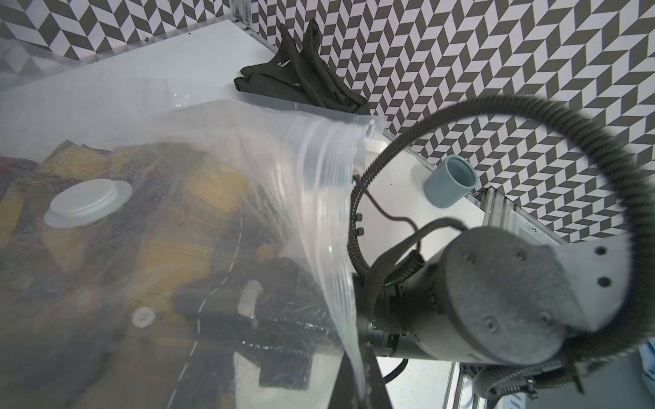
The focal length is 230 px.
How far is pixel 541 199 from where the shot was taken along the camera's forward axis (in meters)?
0.525

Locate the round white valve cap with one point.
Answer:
(88, 201)

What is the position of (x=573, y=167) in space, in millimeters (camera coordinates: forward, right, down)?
(459, 472, -85)

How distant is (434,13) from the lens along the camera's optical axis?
15.90 inches

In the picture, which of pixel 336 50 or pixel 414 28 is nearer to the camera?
pixel 414 28

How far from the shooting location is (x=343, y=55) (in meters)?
0.523

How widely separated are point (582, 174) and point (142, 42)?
0.886 metres

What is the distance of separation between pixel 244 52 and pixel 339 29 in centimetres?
21.3

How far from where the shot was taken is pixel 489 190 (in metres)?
0.545

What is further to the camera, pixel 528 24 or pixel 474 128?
pixel 474 128

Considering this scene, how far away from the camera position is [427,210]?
460mm

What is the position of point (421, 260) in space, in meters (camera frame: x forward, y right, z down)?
(0.139, 0.050, 0.028)

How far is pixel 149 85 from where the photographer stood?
15.95 inches

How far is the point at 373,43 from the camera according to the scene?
47.9 centimetres

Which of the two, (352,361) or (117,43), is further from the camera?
(117,43)

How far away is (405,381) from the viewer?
1.005 feet

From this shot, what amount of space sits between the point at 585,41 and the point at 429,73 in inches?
8.81

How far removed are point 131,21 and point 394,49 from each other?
48.1 centimetres
